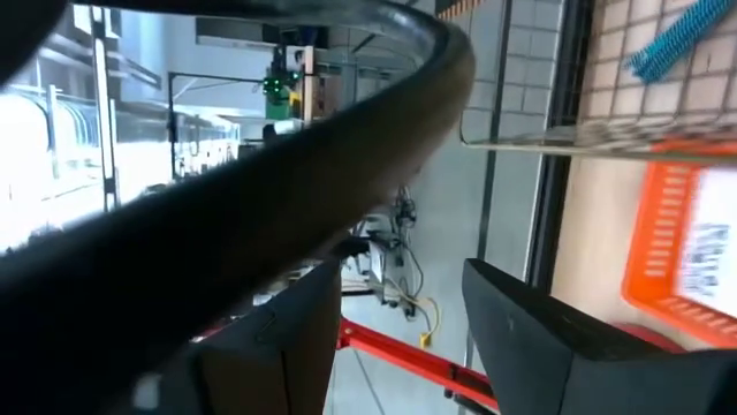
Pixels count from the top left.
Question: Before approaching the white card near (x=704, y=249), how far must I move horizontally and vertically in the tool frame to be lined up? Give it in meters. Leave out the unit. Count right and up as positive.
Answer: (0.210, -0.052)

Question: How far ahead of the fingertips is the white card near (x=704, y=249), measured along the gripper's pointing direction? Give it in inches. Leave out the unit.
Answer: 4.9

